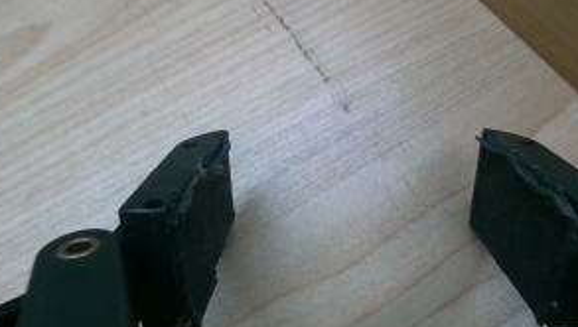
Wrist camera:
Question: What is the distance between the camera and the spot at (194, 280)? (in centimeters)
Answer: 7.5 cm

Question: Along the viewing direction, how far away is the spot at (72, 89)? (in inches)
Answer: 5.1 in

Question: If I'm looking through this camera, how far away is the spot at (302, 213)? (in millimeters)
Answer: 106 mm

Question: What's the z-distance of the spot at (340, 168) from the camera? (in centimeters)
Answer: 11.0 cm

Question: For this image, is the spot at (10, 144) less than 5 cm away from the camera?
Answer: no

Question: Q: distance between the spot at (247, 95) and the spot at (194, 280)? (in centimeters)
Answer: 6.2 cm

